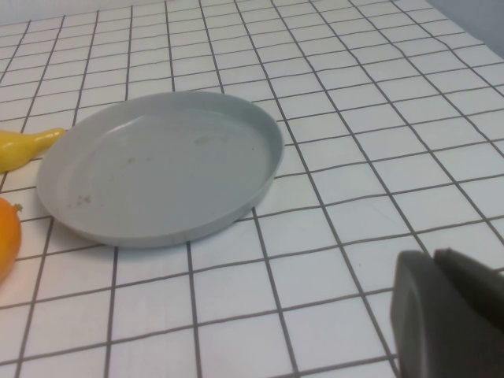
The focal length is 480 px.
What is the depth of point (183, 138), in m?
0.43
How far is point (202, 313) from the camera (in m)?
0.29
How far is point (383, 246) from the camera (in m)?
0.32
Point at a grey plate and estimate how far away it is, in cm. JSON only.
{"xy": [160, 169], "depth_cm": 39.9}
